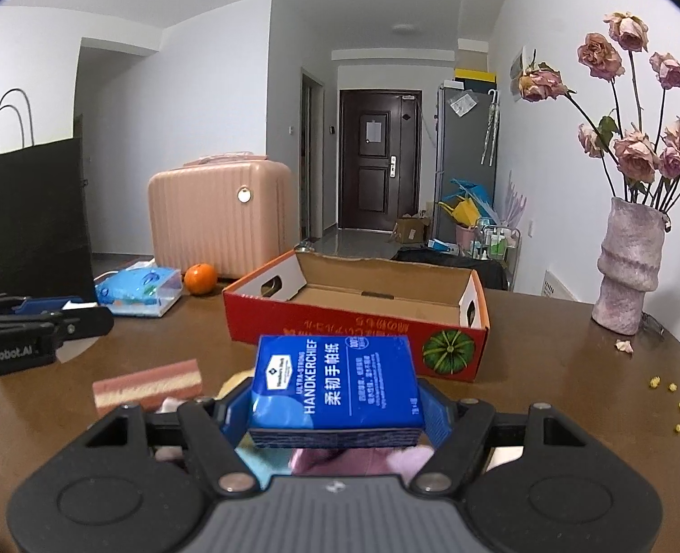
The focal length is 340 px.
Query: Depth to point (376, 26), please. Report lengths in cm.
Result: 311.1 centimeters.
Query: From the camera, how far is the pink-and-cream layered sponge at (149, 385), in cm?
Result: 23.6 centimeters or so.
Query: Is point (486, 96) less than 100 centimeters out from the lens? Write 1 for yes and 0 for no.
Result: 0
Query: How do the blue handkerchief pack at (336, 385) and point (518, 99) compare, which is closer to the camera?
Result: That's the blue handkerchief pack at (336, 385).
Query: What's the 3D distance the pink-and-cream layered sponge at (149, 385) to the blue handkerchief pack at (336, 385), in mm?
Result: Best guess: 198 millimeters.
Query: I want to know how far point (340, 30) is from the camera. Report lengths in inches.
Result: Roughly 129.8 inches.
